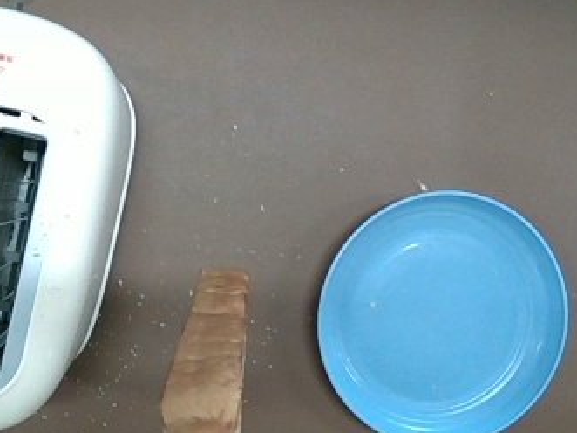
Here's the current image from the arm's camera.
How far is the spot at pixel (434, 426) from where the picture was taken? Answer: approximately 53.7 centimeters
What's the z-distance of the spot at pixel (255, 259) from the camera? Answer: approximately 52.0 centimeters
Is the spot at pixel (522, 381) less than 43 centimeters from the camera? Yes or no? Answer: no
